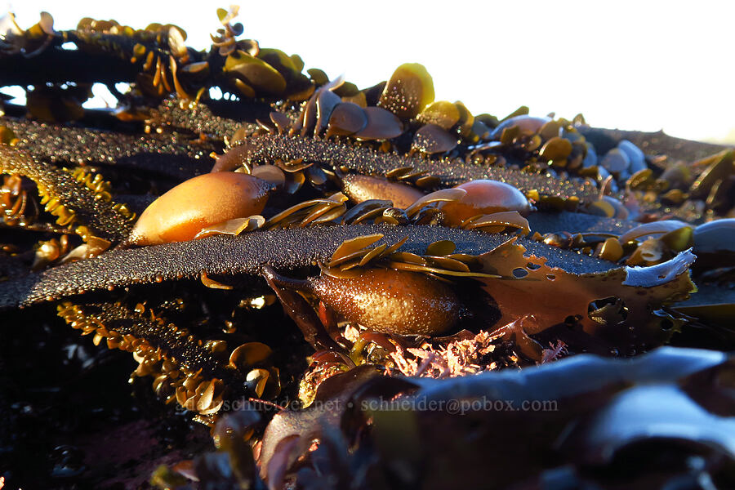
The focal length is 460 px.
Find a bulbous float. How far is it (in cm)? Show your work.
Pixel: (391, 301)
Edge pixels: (311, 288), (460, 311)
Span in the image = sqrt((460 - 311)^2 + (311 - 288)^2) = 151 px
Actual span: about 4.2 cm
Depth = focal length * actual span / span in the image = 460 * 4.2 / 151 = 12.8 cm
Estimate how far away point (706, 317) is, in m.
0.13
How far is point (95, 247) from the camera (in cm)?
16.1
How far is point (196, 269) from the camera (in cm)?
13.5
